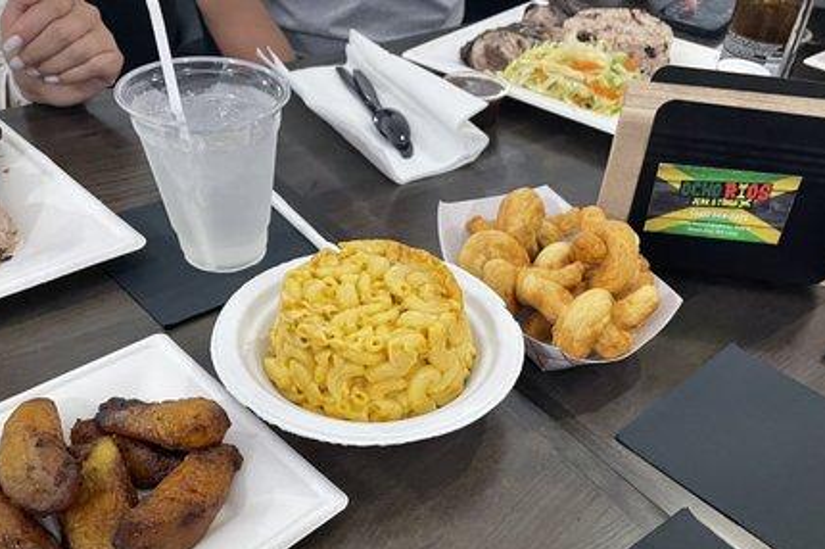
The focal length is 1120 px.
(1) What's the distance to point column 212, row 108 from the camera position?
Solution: 63.9 cm.
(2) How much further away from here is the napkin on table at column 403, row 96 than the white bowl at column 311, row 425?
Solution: I'd say 31.9 cm.
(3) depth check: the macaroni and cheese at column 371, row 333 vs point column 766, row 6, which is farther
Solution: Probably point column 766, row 6.
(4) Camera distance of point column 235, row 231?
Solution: Looks like 66.4 cm.
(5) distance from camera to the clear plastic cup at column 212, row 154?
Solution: Close to 61.7 cm.
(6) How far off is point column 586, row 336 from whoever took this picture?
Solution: About 59.2 cm.
